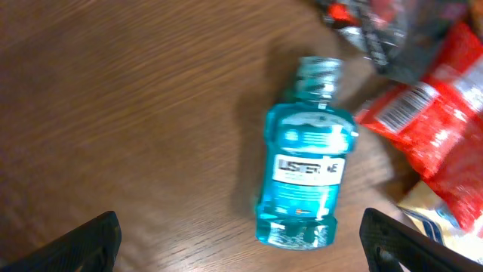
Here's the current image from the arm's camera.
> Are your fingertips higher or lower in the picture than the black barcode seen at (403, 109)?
lower
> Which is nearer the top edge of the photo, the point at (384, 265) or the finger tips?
the finger tips
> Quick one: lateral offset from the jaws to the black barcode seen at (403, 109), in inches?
5 inches to the right
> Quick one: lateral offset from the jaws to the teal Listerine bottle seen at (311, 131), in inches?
2 inches to the right
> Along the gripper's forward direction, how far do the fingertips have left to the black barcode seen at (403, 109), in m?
~0.12 meters
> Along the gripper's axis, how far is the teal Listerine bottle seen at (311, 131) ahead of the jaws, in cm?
~10 centimeters
